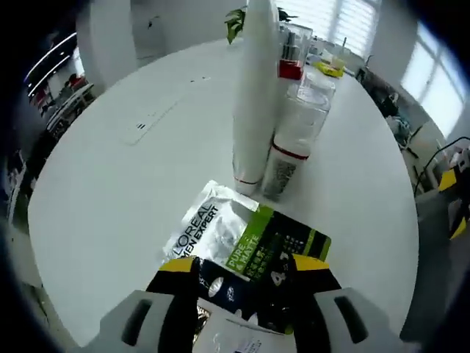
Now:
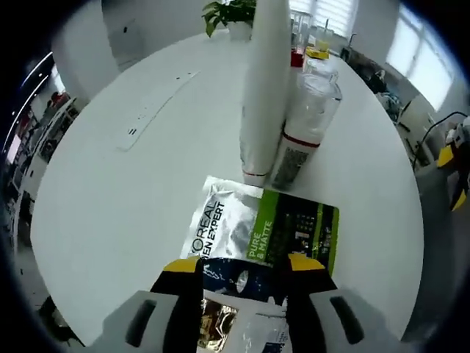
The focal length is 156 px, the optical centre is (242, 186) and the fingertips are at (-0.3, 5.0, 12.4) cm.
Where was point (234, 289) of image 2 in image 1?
[206, 293]
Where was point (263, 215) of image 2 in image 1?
[252, 228]
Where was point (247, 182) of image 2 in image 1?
[239, 189]
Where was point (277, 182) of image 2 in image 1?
[267, 193]
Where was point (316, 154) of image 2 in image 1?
[304, 167]
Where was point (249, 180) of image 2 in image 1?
[240, 187]
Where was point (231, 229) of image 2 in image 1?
[218, 234]
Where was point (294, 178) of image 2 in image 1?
[282, 189]
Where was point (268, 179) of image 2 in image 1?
[258, 189]
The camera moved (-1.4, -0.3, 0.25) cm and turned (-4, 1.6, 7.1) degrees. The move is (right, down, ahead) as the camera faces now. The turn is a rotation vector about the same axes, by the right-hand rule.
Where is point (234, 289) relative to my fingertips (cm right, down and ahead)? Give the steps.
In image 1: (206, 293)
Lens distortion: too large to triangulate
Estimated depth: about 12.0 cm
Right of the camera: about -0.7 cm
Down from the camera: about 9.5 cm
Offset = (right, down, depth) - fingertips = (-0.7, 9.5, 12.0) - (-0.3, 5.0, 12.4) = (-0.4, 4.5, -0.4) cm
Between the fingers? no
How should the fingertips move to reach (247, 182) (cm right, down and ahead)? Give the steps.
In image 1: (239, 189)
Lens distortion: small
With the camera's turn undone = (239, 189) rotated by (4, -1.6, -7.1) degrees = (234, 179)
Disparity in x = 234 - 247 = -13 px
Pixels from centre = 234 - 242 = -8 px
Depth = (focal length * move right - pixels from centre * move ahead) / disparity = (156 * (-1.4) - (-8) * 0.25) / (-13) = (-218.4 - (-2)) / (-13) = -216.4 / (-13) = 16.6 cm
Right of the camera = (x - centre x) * depth / focal length = (247 - 242) * 16.6 / 156 = 0.5 cm
Down from the camera = (y - centre y) * depth / focal length = (182 - 186) * 16.6 / 156 = -0.4 cm
Offset = (right, down, depth) - fingertips = (0.5, -0.4, 16.6) - (-0.3, 5.0, 12.4) = (0.8, -5.4, 4.2) cm
Between the fingers? no
